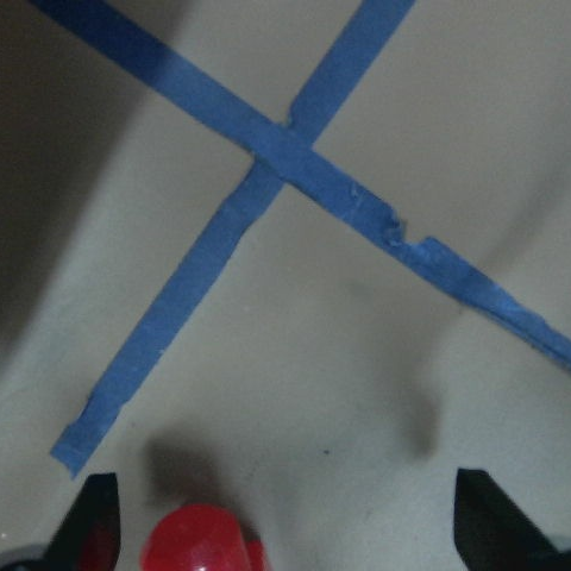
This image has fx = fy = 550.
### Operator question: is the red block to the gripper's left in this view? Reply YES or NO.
YES

